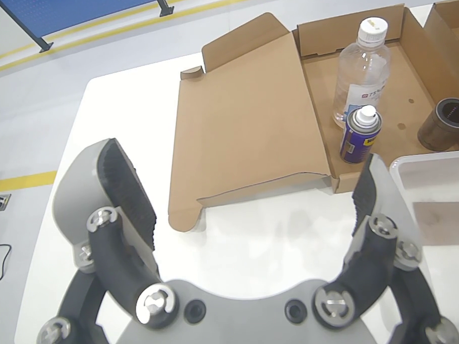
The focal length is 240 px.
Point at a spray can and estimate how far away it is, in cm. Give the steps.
Position in the image: (362, 135)
Endpoints: (344, 131), (375, 137)
Size in the image = √((375 − 344)² + (137 − 131)²) = 32 px
Real size ≈ 3.9 cm
Distance from the camera = focal length × real size / size in the image = 240 × 3.9 / 32 = 29.2 cm
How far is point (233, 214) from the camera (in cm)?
38.5
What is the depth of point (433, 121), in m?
0.330
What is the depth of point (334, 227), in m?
0.344
